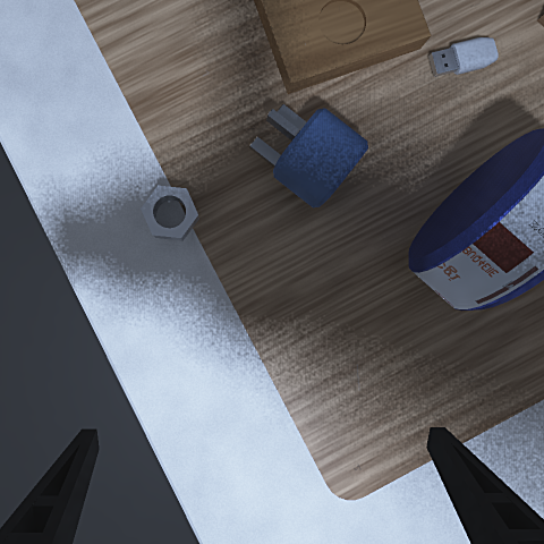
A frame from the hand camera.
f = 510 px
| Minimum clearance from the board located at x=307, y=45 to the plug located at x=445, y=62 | 6 millimeters |
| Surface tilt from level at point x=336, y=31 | 0° |
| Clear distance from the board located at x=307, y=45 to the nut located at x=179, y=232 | 76 millimeters |
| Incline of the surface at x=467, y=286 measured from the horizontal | 65° |
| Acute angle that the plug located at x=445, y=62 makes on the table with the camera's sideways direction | 15° |
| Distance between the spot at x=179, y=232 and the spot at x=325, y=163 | 80 millimeters |
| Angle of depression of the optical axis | 84° |
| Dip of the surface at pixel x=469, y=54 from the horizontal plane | 1° |
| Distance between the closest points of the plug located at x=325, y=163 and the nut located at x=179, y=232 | 40 millimeters |
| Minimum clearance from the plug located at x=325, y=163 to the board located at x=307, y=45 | 10 millimeters |
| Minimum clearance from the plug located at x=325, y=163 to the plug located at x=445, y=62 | 62 millimeters |
